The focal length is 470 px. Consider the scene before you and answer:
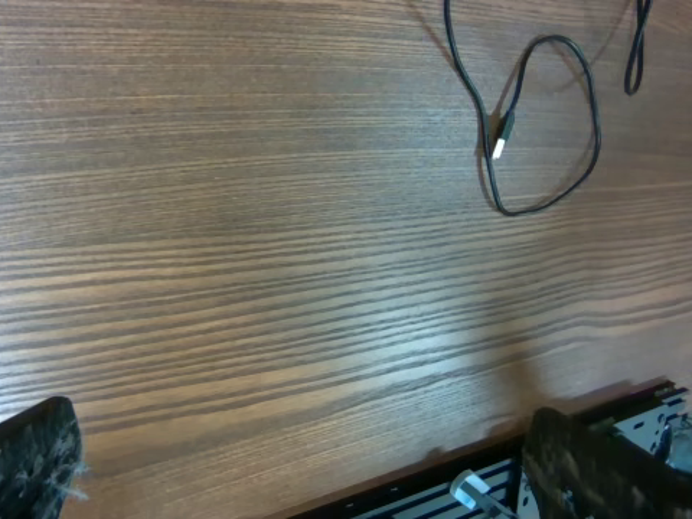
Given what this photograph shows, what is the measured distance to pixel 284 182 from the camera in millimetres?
275

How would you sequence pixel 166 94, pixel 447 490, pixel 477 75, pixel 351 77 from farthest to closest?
pixel 447 490 > pixel 477 75 > pixel 351 77 > pixel 166 94

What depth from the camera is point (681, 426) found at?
1.808 ft

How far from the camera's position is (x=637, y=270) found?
460mm

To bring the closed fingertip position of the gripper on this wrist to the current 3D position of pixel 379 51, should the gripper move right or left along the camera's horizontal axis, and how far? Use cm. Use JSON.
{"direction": "right", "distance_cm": 2.8}

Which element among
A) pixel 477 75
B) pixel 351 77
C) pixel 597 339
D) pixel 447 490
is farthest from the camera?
pixel 597 339

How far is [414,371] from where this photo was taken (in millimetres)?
369

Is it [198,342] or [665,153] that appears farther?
[665,153]

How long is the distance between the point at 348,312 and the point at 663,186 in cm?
32.2

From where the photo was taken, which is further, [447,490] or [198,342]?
[447,490]

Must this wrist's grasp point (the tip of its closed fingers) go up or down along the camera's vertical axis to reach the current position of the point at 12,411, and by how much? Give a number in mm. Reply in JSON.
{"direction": "down", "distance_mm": 50}

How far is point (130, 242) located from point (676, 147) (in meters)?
0.455

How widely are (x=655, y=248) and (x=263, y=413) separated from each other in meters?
0.393

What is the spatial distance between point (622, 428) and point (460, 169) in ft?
1.098

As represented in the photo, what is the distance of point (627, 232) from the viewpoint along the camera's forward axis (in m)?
0.437

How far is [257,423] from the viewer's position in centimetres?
31.7

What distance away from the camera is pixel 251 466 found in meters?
0.325

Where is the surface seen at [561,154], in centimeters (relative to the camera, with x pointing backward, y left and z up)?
(-37.1, -16.4, 8.0)

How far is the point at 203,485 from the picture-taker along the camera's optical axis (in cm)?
31.2

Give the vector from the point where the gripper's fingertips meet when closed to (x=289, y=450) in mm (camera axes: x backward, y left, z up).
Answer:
(-242, 33, -105)

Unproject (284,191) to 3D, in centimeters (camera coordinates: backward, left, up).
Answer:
(-27.7, 3.7, 4.1)

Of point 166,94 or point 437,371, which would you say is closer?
point 166,94

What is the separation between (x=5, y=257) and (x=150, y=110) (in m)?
0.104

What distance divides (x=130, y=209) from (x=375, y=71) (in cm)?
16.3

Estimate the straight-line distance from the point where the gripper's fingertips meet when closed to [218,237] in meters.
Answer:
0.190

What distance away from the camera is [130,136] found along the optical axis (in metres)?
0.230

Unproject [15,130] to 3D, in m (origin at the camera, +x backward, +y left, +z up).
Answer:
(-0.207, 0.156, 0.061)
